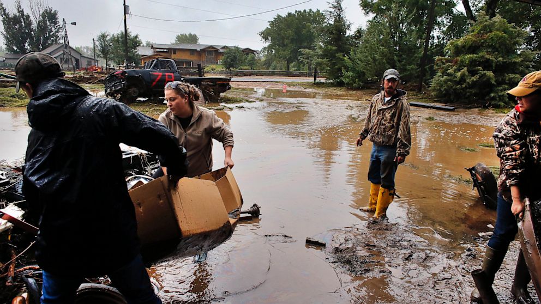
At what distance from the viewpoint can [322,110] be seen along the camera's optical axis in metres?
15.9

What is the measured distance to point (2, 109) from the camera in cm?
1347

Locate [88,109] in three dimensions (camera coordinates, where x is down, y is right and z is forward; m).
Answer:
(-0.19, -0.82, 1.62)

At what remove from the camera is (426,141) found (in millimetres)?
9383

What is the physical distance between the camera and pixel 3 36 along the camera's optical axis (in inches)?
2414

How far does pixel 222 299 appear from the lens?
2.80 metres

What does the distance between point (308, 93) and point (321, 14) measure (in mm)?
59380

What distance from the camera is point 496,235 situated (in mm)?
2660

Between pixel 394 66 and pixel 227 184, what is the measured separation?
23.9 meters

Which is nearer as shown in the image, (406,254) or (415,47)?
(406,254)

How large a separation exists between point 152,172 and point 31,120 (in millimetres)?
2622

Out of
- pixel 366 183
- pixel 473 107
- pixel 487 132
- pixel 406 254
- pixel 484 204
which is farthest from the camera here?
pixel 473 107

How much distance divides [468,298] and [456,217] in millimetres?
1922

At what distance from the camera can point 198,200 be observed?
217cm

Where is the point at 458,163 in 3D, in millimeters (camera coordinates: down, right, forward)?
(230, 3696, 7098)

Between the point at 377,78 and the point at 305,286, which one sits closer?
the point at 305,286

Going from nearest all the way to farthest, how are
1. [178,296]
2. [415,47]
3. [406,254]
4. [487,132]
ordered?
[178,296] < [406,254] < [487,132] < [415,47]

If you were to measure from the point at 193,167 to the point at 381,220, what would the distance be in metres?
2.35

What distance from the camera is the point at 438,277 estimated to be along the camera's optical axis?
9.96 ft

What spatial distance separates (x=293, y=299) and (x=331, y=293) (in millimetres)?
314

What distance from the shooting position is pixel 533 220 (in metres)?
2.22

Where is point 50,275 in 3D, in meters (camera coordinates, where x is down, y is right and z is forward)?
(0.58, -1.02, 1.68)

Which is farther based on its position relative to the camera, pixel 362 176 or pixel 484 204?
pixel 362 176
